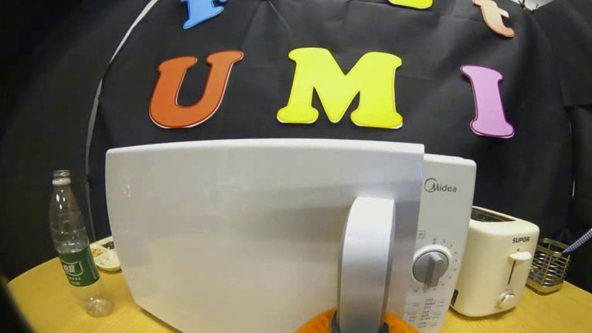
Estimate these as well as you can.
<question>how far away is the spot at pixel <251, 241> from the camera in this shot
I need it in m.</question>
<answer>Roughly 0.134m.</answer>
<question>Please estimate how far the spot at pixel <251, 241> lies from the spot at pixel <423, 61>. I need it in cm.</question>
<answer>Roughly 74.3cm.</answer>
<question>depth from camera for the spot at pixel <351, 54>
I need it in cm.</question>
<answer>Roughly 64.1cm.</answer>
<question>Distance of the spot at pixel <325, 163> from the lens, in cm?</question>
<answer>Roughly 12.1cm.</answer>
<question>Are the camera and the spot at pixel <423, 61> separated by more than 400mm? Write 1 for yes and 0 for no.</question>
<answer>1</answer>
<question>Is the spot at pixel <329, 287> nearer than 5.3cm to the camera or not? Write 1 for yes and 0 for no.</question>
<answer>0</answer>
